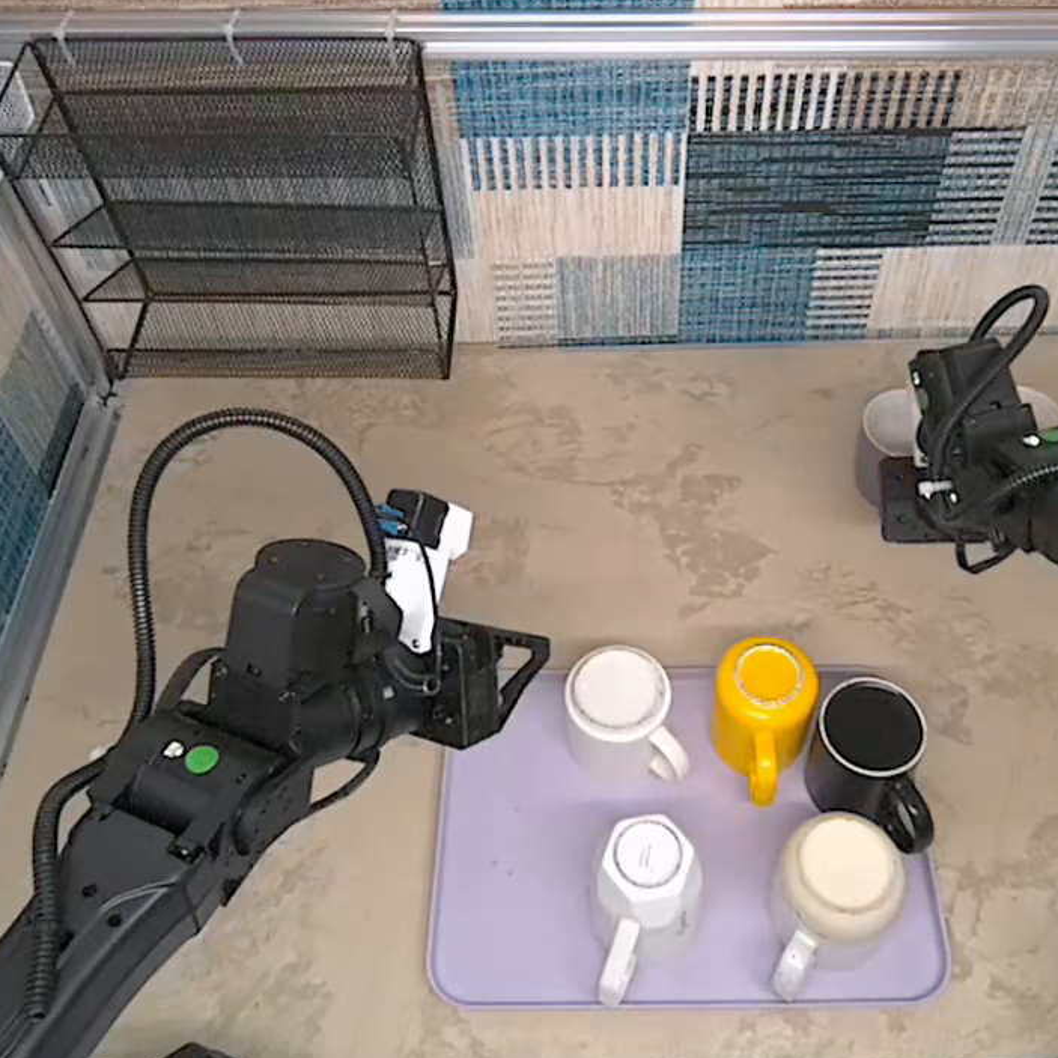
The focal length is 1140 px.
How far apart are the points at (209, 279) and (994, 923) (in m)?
0.948
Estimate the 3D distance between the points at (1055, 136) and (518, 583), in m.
0.662
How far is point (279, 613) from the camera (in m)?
0.558
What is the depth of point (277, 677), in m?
0.566
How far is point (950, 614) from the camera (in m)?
1.031
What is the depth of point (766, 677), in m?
0.874
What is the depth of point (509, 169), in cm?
110.5
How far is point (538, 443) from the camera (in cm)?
115.3
